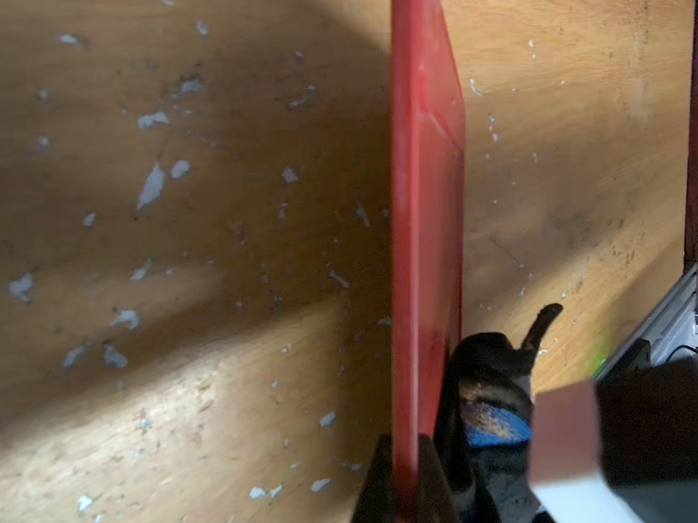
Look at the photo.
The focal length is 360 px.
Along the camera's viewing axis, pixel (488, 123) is 7.9 in out.
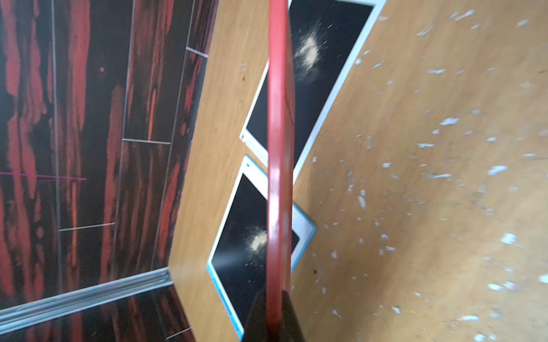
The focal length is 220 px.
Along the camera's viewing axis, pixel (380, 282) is 8.9 in out.
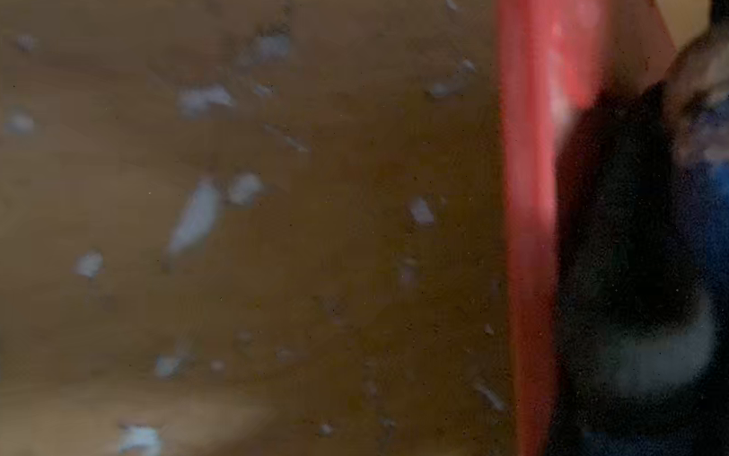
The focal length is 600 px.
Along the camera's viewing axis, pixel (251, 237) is 5.1 in out.
